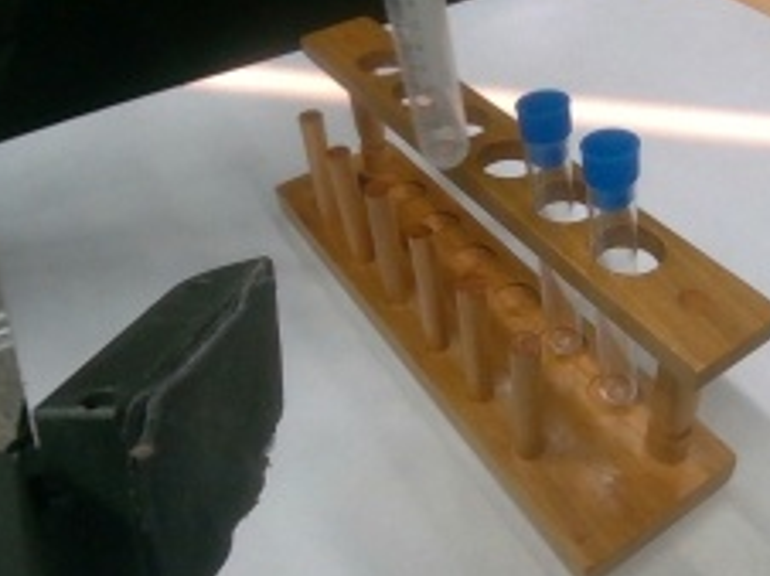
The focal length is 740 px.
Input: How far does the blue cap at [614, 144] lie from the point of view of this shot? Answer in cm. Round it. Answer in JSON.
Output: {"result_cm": 20}
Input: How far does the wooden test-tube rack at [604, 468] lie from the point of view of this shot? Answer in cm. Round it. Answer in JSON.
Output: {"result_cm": 25}
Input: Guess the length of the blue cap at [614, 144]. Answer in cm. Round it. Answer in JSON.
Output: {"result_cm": 2}
